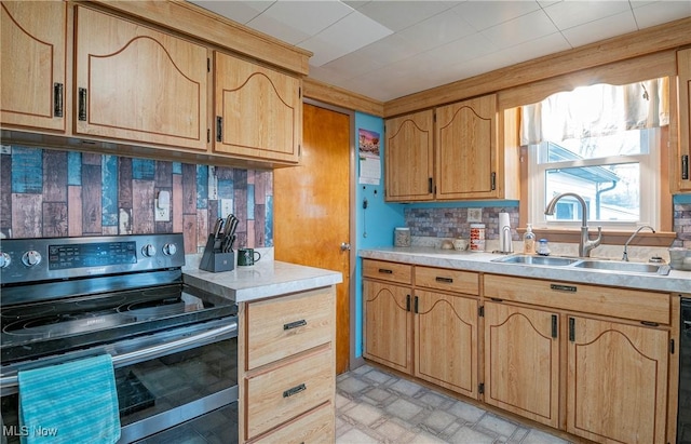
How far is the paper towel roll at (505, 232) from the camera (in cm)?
272.3
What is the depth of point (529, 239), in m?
2.59
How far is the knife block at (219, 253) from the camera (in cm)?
191.9
